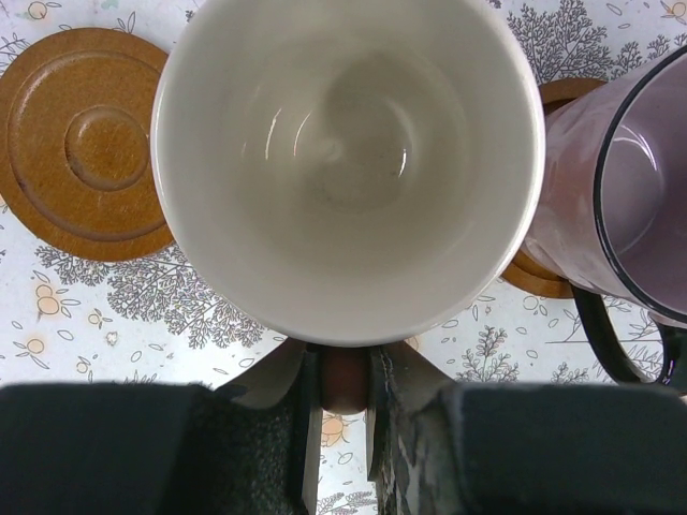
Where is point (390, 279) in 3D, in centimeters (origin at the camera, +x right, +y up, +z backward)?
(1.0, -0.4, -10.0)

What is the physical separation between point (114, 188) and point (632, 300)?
0.23 m

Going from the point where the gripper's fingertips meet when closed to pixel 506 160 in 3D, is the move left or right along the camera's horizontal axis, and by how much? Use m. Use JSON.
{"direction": "right", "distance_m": 0.036}

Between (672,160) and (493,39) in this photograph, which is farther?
(672,160)

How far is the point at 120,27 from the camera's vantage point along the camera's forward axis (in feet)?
0.66

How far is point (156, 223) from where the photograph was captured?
206 mm

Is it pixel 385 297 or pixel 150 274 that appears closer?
pixel 385 297

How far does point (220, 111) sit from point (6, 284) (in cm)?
19.8

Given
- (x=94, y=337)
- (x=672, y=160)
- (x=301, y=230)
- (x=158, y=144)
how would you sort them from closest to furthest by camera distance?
(x=158, y=144) < (x=301, y=230) < (x=672, y=160) < (x=94, y=337)

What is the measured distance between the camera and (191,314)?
8.78 inches

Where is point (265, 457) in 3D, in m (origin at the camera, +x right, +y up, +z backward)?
(-0.010, -0.025, -0.053)

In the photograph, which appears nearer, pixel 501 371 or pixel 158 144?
pixel 158 144

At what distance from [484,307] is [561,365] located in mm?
57

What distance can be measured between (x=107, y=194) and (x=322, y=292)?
0.521 ft

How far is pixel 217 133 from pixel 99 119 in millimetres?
143

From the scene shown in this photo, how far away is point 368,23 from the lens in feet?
0.31

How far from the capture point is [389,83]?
0.12 m

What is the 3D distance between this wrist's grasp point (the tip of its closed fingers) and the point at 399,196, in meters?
0.05

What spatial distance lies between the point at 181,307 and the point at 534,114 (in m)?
0.19

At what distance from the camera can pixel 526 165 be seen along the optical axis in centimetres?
8.8

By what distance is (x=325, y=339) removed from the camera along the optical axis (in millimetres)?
92

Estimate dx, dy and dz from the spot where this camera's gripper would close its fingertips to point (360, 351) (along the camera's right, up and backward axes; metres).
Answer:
(0.004, -0.004, 0.042)

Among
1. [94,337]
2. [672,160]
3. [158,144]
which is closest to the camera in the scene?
[158,144]

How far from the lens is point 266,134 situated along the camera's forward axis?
114 mm

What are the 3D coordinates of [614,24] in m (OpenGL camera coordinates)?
(0.134, 0.120, -0.209)

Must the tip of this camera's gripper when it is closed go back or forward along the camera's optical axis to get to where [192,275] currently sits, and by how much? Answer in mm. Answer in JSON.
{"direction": "forward", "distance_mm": 71}

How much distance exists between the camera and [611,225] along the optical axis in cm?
20.7
